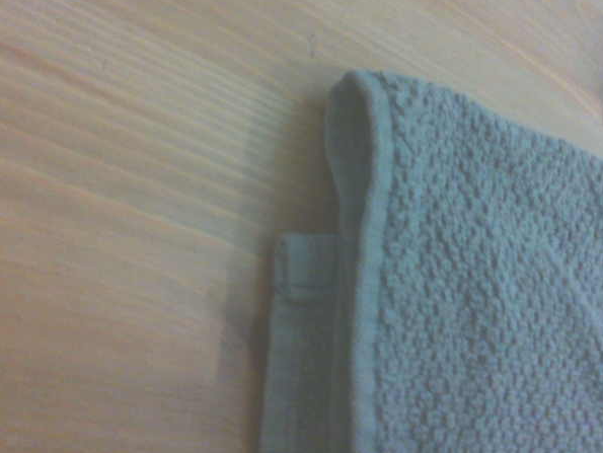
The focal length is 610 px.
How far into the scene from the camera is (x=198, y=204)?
0.147 metres

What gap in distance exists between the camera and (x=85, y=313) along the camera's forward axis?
0.428ft

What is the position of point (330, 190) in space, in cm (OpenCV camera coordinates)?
(0.8, -1.0, 16.9)

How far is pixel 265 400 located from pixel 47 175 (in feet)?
0.230

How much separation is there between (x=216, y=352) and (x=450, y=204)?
70mm

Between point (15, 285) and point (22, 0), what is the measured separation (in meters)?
0.059

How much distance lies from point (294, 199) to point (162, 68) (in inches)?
1.80

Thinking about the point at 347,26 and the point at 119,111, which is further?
the point at 347,26

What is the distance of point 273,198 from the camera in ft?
0.517

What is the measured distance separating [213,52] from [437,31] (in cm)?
8.1

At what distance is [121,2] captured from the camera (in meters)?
0.141

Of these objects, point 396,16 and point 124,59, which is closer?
point 124,59

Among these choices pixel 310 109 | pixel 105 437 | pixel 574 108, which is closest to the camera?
pixel 105 437

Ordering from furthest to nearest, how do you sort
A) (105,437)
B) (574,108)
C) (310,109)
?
(574,108) → (310,109) → (105,437)

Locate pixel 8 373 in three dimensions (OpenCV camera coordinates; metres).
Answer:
(-0.057, 0.029, 0.122)

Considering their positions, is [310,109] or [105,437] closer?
[105,437]

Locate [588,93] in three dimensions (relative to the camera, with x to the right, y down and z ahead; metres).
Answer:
(0.111, -0.051, 0.238)

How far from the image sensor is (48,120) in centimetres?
13.0

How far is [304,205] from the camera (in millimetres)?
163

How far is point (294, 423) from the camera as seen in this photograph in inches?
5.63

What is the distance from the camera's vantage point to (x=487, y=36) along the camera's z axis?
0.686ft

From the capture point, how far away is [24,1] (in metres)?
0.130

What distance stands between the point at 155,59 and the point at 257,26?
0.031 m
